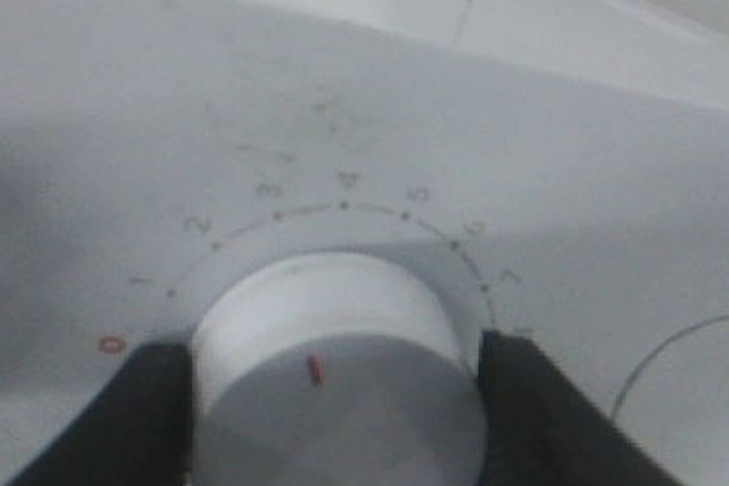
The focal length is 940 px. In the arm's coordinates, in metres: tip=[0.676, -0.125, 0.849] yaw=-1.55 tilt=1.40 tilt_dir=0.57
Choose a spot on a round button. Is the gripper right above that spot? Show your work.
Round button: pixel (722, 411)
Where the gripper would land: (327, 419)
Gap right in the image ≈ 0.000 m
Gap up in the image ≈ 0.009 m
Image right, in the arm's axes = (cos(yaw), sin(yaw)) = (cos(-1.55), sin(-1.55)) = (0.021, -1.000)
Image up, in the arm's axes = (-sin(yaw), cos(yaw)) = (1.000, 0.021)
Move = gap right × image right + gap up × image up = 0.000 × (0.021, -1.000) + 0.009 × (1.000, 0.021) = (0.009, 0.000) m
Target = tip + move = (0.676, -0.125) + (0.009, 0.000) = (0.685, -0.125) m
Length of the move = √(0.009² + 0.000²) = 0.009 m
Lined up (within 0.02 m)? 0.009 < 0.02, so yes
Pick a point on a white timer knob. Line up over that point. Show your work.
White timer knob: pixel (330, 419)
Where the gripper would land: (327, 419)
Gap right in the image ≈ 0.013 m
Gap up in the image ≈ -0.005 m
Image right, in the arm's axes = (cos(yaw), sin(yaw)) = (cos(-1.55), sin(-1.55)) = (0.021, -1.000)
Image up, in the arm's axes = (-sin(yaw), cos(yaw)) = (1.000, 0.021)
Move = gap right × image right + gap up × image up = 0.013 × (0.021, -1.000) + (-0.005) × (1.000, 0.021) = (-0.005, -0.013) m
Target = tip + move = (0.676, -0.125) + (-0.005, -0.013) = (0.671, -0.138) m
Length of the move = √((-0.005)² + (-0.013)²) = 0.014 m
Lined up already (within 0.02 m)? 0.014 < 0.02, so yes
